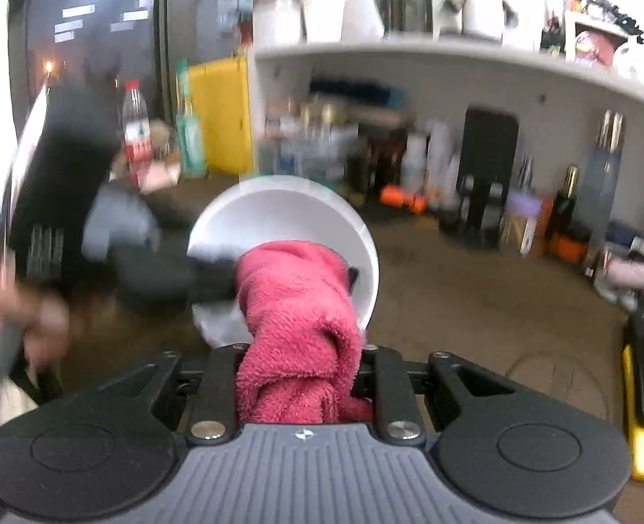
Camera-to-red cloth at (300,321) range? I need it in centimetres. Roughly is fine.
9

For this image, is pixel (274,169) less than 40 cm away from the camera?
No.

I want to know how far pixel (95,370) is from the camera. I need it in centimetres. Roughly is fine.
21

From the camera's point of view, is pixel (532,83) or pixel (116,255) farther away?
pixel (532,83)

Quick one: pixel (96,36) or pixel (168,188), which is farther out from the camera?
pixel (96,36)

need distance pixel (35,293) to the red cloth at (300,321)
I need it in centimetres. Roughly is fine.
13

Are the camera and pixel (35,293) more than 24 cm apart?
No.

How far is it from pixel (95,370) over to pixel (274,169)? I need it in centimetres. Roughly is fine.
41

